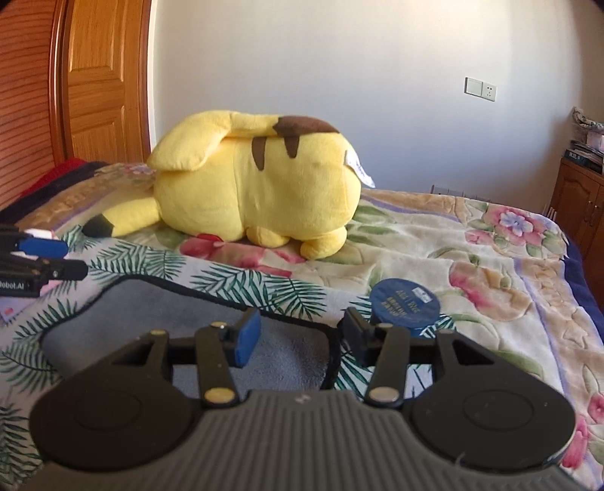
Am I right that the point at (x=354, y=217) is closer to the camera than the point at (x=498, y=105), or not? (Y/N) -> Y
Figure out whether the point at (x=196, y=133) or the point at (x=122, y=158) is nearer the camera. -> the point at (x=196, y=133)
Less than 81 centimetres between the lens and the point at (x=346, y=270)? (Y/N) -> Y
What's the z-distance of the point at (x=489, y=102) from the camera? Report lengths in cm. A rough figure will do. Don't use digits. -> one hundred one centimetres
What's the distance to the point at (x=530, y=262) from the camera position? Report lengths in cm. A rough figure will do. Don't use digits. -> forty-four centimetres
